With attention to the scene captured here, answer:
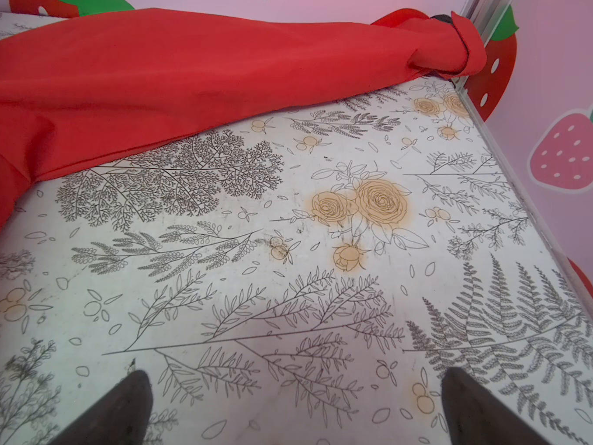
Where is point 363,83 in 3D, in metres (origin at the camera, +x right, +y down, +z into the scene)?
(0.064, -0.123, 0.280)

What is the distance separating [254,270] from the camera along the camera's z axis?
180 mm

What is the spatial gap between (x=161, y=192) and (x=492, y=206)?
0.825ft

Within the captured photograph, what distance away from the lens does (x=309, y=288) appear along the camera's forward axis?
0.178m

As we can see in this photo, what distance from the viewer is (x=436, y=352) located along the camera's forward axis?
0.543 ft

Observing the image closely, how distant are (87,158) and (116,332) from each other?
0.119 metres

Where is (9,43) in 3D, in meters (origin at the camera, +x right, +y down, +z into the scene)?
(-0.247, -0.143, 0.250)

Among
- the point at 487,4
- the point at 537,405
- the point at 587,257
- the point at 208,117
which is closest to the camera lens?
the point at 537,405

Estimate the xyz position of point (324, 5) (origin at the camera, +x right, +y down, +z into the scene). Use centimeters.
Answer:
(3.4, -24.4, 35.3)

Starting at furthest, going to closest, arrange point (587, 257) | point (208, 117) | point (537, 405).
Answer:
point (587, 257), point (208, 117), point (537, 405)

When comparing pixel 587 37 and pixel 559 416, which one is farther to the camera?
pixel 587 37

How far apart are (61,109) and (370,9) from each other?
345mm

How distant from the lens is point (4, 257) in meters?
0.167

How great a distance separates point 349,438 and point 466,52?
0.351 meters

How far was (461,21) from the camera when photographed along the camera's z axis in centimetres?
32.4

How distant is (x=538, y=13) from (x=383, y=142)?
22.0cm

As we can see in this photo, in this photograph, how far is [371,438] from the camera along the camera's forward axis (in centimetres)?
14.0

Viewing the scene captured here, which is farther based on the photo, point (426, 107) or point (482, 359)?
point (426, 107)

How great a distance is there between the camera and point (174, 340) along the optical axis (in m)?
0.154

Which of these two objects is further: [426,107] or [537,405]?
[426,107]

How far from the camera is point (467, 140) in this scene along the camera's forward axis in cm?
27.9

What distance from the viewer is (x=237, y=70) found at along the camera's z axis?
0.717 ft

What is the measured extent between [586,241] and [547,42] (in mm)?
185
